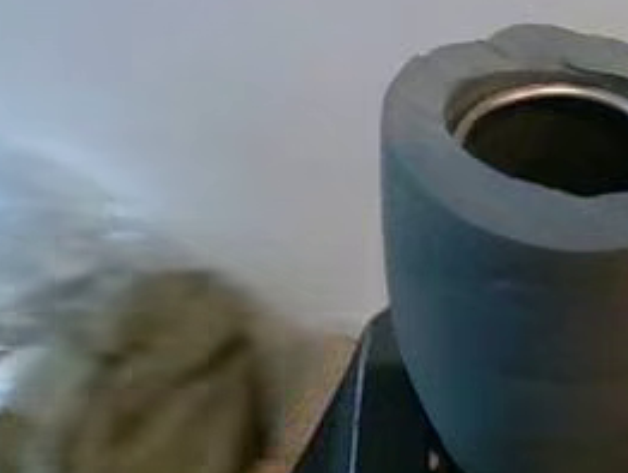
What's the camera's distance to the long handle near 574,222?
Its depth is about 5.9cm.

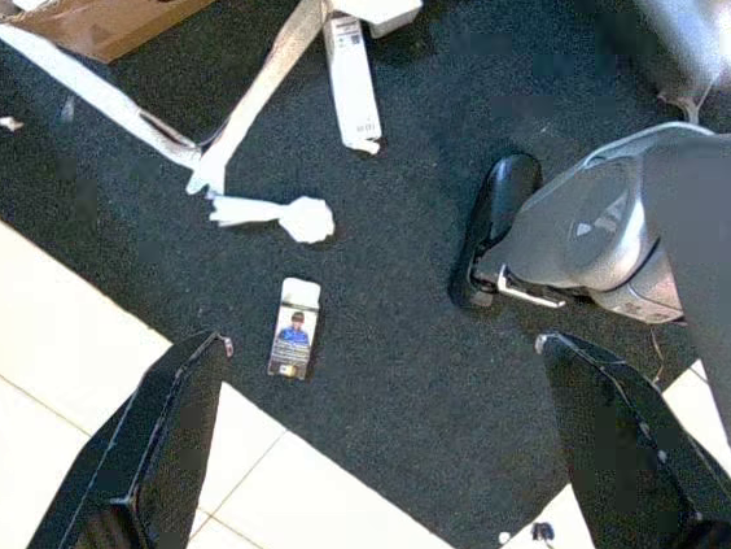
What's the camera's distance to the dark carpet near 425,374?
Its depth is about 67.3cm.

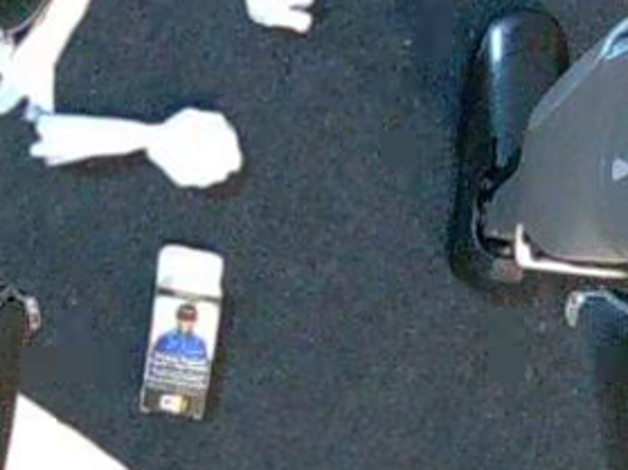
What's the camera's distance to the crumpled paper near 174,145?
Its depth is about 60.3cm.

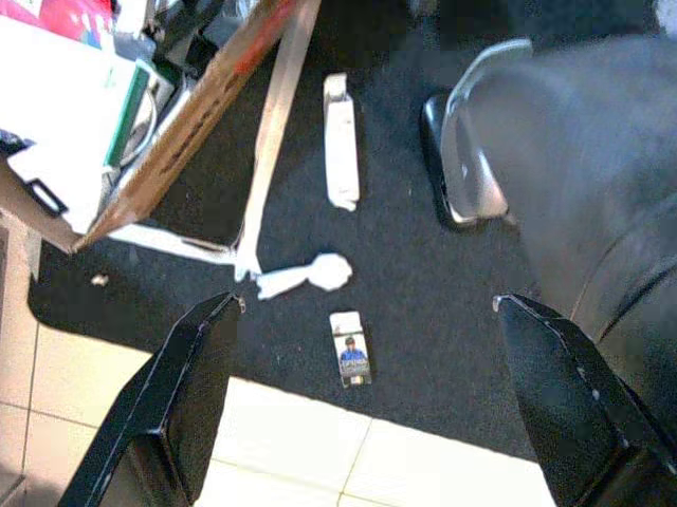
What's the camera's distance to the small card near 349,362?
Its depth is about 66.0cm.

